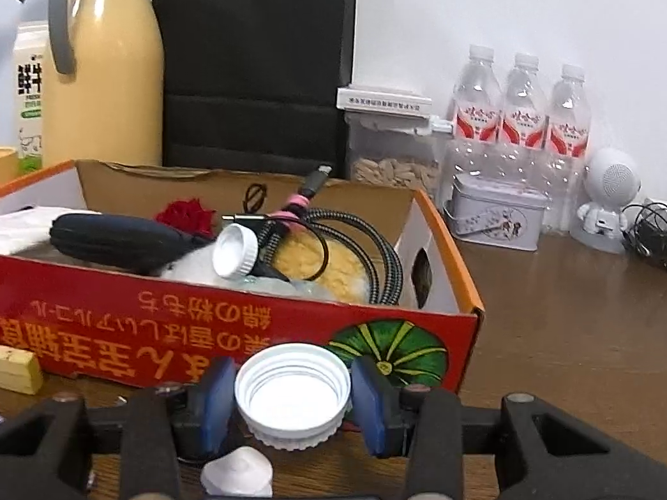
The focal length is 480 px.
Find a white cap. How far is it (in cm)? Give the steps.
Location: (233, 256)
Edge pixels: (230, 278), (239, 224)
Size in pixels = √((239 − 230)² + (278 − 224)²) = 55 px
Real size ≈ 3.1 cm
Depth = focal length × real size / size in pixels = 480 × 3.1 / 55 = 27.1 cm
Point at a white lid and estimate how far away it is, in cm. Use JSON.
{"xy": [290, 389], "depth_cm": 14.3}
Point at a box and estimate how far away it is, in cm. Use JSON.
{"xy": [124, 328], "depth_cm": 21.0}
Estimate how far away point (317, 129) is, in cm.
52.1
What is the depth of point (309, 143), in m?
0.530
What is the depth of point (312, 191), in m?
0.296
